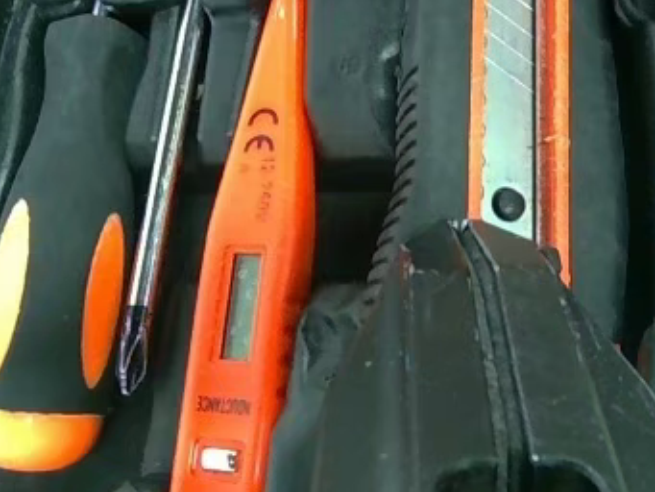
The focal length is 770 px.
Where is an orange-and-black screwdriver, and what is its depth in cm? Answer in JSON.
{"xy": [260, 231], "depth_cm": 12.4}
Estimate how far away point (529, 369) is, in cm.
6.5
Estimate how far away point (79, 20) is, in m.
0.146
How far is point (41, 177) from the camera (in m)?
0.136
